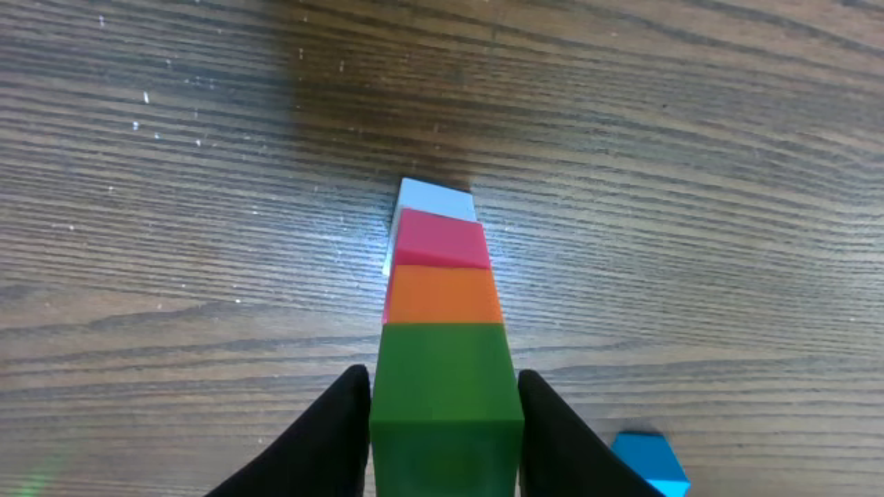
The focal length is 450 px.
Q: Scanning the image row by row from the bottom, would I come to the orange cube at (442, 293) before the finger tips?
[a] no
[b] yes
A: a
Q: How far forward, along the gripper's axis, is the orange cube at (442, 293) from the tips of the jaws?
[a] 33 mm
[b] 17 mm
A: b
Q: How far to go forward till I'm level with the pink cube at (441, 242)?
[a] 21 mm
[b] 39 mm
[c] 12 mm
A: b
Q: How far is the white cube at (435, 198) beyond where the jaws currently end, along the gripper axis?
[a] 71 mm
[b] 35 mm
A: a
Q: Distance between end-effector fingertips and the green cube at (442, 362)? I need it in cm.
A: 1.4 cm
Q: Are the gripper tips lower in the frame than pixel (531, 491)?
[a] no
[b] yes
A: a
